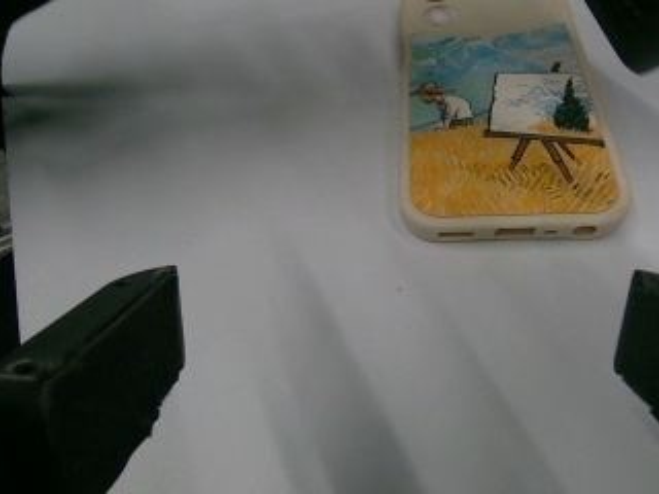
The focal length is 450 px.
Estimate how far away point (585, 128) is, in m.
0.171
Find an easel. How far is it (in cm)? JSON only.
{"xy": [561, 140], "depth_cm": 16.9}
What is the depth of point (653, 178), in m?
0.167
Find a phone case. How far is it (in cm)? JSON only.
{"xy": [513, 169], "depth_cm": 16.6}
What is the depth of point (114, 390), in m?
0.068
